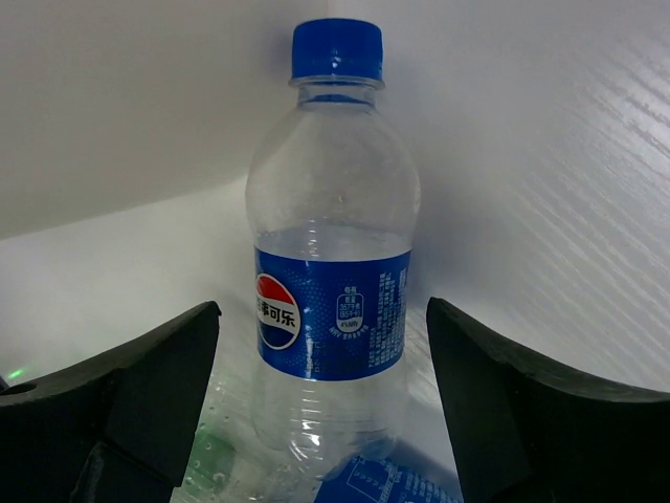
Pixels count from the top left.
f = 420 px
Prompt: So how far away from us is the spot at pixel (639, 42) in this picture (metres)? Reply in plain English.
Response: Maybe 0.126 meters.

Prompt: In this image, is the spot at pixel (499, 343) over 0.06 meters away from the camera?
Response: yes

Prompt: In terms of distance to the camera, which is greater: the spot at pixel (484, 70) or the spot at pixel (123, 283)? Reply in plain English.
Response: That would be the spot at pixel (123, 283).

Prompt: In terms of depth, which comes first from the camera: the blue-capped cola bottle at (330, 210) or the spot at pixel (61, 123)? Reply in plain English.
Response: the blue-capped cola bottle at (330, 210)

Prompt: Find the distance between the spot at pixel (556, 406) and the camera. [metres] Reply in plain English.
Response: Depth: 0.061 meters.

